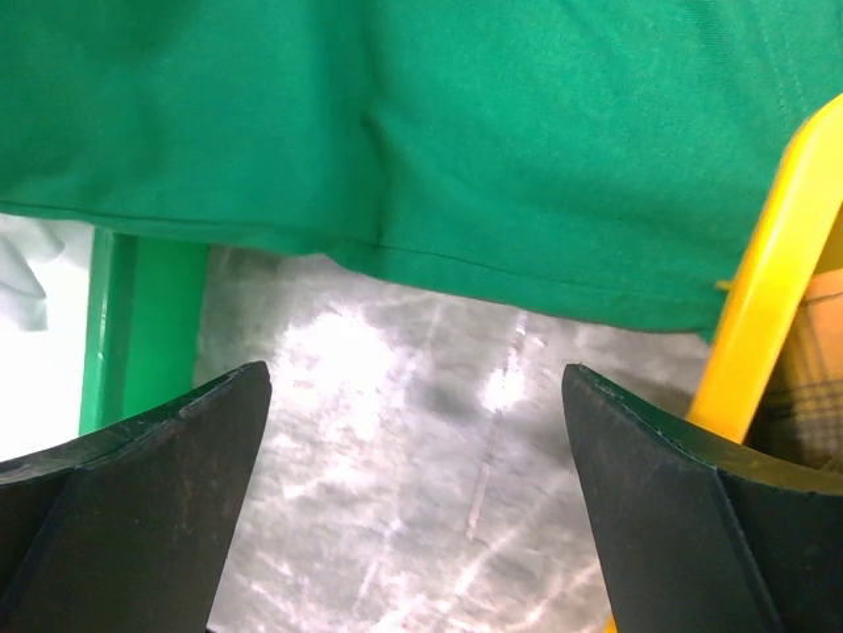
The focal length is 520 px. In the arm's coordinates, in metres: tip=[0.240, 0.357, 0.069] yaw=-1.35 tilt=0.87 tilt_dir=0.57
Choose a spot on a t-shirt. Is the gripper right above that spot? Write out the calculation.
T-shirt: pixel (555, 157)
Going straight down, the gripper lands at: (475, 350)
Offset right in the image: about 0.031 m
Offset up in the image: about 0.069 m
Image right, in the arm's axes = (cos(yaw), sin(yaw)) = (cos(-1.35), sin(-1.35)) = (0.219, -0.976)
Image up, in the arm's axes = (-sin(yaw), cos(yaw)) = (0.976, 0.219)
Move = offset right * image right + offset up * image up = 0.031 * (0.219, -0.976) + 0.069 * (0.976, 0.219) = (0.074, -0.015) m
Target = tip + move = (0.240, 0.357) + (0.074, -0.015) = (0.314, 0.342) m
Distance to move = sqrt(0.074^2 + (-0.015)^2) = 0.076 m
Lined up (within 0.02 m)? 0.076 >= 0.02, so no
